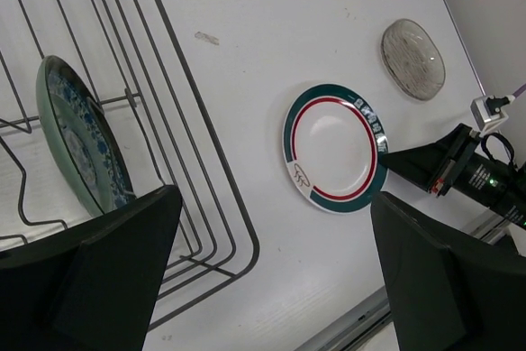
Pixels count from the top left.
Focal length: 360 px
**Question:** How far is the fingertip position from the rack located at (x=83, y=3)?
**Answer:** ~36.1 centimeters

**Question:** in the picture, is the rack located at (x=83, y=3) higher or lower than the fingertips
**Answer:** higher

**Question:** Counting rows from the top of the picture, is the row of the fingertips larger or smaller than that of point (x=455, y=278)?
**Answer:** smaller

